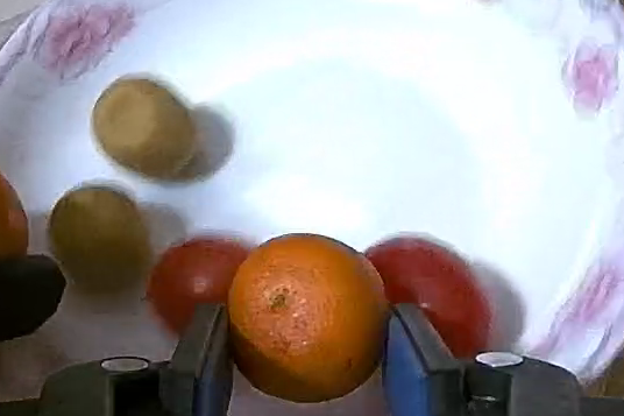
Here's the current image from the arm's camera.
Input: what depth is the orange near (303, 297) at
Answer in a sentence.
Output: Along the camera's viewing axis, the orange near (303, 297) is 13 centimeters out.
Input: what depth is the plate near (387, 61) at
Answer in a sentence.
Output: Along the camera's viewing axis, the plate near (387, 61) is 24 centimeters out.
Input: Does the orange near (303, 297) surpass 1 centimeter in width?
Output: yes
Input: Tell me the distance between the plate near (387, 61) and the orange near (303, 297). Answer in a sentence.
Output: Taking depth into account, the plate near (387, 61) and the orange near (303, 297) are 12 centimeters apart.
